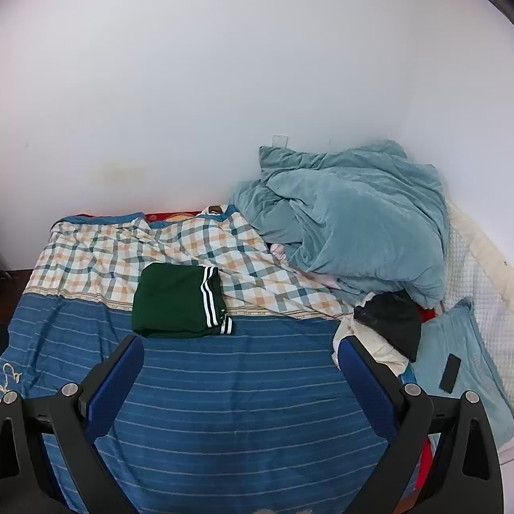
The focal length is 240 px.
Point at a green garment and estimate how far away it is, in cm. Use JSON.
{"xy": [179, 300], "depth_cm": 96.9}
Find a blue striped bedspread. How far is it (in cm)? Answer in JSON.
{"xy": [247, 422], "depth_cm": 69.4}
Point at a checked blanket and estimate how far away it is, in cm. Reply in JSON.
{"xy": [93, 259], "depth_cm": 114.1}
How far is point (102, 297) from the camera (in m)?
0.990
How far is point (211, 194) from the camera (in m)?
1.497
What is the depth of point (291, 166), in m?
1.319
